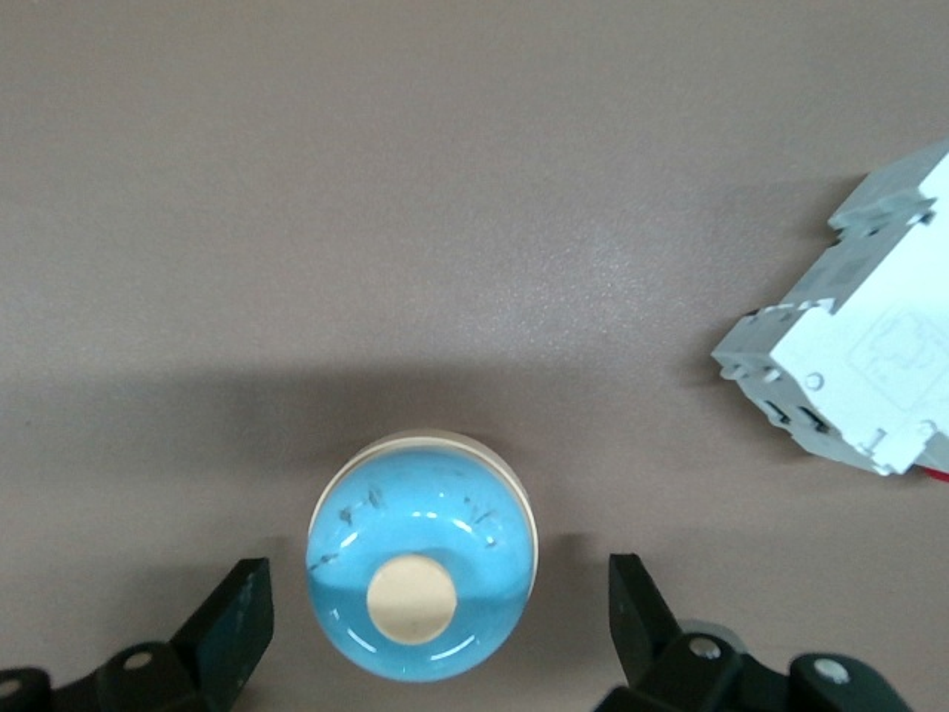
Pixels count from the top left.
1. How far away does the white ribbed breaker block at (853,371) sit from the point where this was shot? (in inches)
5.2 in
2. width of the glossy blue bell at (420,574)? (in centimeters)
5.6 cm
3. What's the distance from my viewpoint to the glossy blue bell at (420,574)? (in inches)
5.0 in
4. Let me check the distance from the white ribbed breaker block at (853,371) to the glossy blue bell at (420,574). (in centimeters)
11.0 cm
